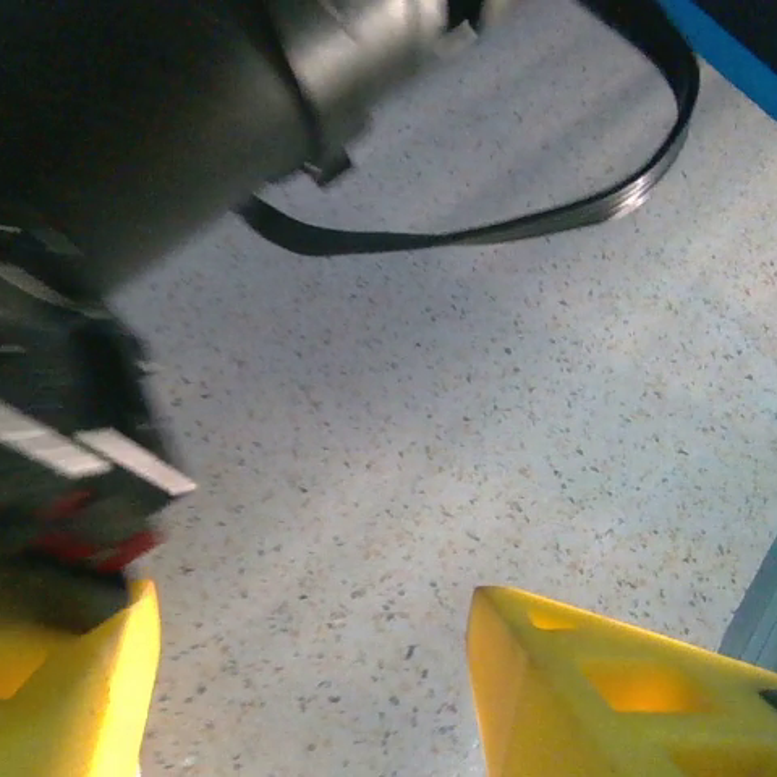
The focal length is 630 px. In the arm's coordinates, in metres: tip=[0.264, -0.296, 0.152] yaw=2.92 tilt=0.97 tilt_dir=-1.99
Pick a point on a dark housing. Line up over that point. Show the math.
Dark housing: pixel (31, 212)
Going straight down, the gripper lands at: (202, 667)
Offset right in the picture ≈ -0.039 m
Offset up in the picture ≈ 0.028 m
Picture right, in the arm's axes = (cos(yaw), sin(yaw)) = (cos(2.92), sin(2.92)) = (-0.976, 0.220)
Picture up, in the arm's axes = (-sin(yaw), cos(yaw)) = (-0.220, -0.976)
Move = offset right × picture right + offset up × picture up = -0.039 × (-0.976, 0.220) + 0.028 × (-0.220, -0.976) = (0.032, -0.036) m
Goal = tip + move = (0.264, -0.296) + (0.032, -0.036) = (0.296, -0.332) m
Length of the move = √(0.032² + (-0.036)²) = 0.048 m
Lined up before moving (within 0.02 m)? 0.048 ≥ 0.02, so no
